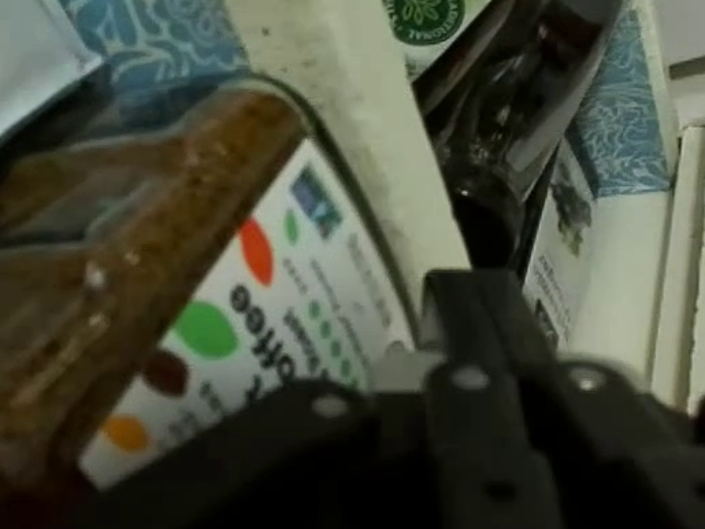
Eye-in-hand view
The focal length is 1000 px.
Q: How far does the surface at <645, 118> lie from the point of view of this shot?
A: 48.8 cm.
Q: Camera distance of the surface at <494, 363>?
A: 13.8 cm.
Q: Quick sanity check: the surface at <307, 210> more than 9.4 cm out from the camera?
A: Yes.
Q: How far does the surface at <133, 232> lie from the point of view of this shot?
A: 13.6 cm.
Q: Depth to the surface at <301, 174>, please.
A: 16.2 cm.
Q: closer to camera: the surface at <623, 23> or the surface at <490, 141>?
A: The surface at <490, 141>.
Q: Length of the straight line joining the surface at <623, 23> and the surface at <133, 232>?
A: 37.2 cm.
